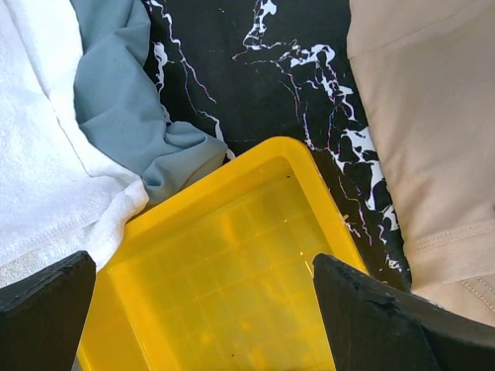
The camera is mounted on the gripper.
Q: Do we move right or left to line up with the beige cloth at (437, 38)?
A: right
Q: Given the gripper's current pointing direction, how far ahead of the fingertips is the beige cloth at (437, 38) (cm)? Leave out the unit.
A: 15.0
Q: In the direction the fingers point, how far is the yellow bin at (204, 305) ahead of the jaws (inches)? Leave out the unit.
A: 2.9
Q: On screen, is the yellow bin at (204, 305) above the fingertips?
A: no
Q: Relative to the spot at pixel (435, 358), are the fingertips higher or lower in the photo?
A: higher
